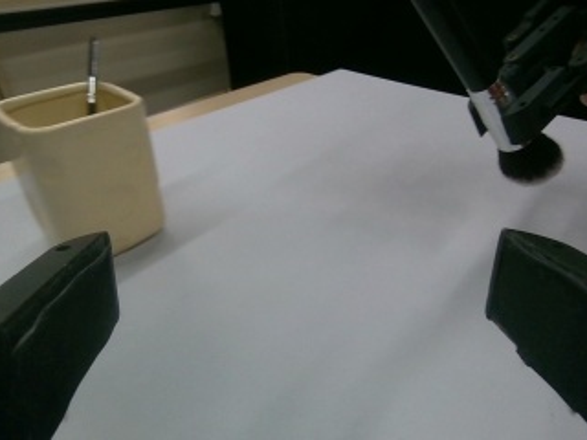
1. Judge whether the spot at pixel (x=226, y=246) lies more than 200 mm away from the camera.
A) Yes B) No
A
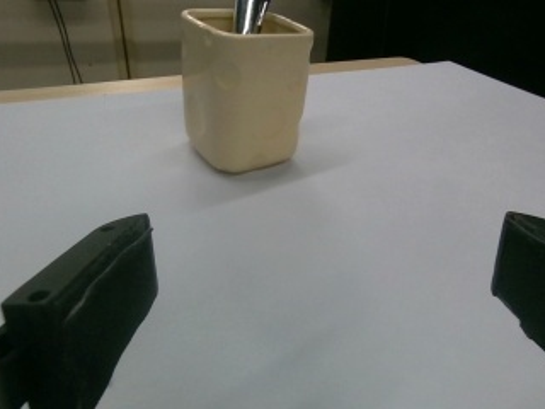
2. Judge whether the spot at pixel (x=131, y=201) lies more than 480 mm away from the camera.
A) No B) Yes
A
